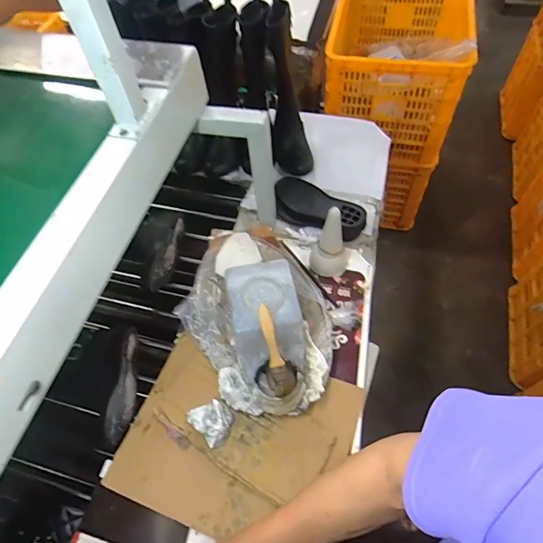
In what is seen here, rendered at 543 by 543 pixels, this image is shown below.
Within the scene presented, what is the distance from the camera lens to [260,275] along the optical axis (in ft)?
1.93

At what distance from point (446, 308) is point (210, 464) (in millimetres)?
1255

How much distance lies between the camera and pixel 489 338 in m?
1.46

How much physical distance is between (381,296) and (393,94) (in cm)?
73.8

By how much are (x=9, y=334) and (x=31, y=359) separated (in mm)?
36

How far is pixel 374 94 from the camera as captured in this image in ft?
4.17

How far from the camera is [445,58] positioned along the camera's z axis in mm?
1137

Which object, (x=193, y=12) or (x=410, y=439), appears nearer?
(x=410, y=439)

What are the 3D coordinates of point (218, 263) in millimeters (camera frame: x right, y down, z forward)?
(-96, -14, 705)

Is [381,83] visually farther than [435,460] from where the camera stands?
Yes

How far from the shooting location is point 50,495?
57.3 centimetres

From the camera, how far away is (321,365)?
61.6cm

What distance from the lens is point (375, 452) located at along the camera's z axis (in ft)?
1.26

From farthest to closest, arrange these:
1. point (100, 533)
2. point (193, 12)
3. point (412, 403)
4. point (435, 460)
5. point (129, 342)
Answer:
point (412, 403)
point (193, 12)
point (129, 342)
point (100, 533)
point (435, 460)

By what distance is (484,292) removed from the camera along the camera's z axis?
5.123 feet

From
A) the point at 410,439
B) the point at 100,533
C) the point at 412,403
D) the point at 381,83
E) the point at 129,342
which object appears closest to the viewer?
the point at 410,439

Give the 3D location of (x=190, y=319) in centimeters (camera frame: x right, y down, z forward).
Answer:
(-13.8, 8.2, 66.6)

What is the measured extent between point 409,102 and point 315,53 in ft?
1.35

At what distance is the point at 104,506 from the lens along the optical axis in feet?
1.88

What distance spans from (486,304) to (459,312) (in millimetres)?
111

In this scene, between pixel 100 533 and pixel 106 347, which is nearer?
pixel 100 533

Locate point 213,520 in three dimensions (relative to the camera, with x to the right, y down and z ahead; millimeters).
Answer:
(-78, 337, 529)

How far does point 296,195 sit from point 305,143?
152 millimetres
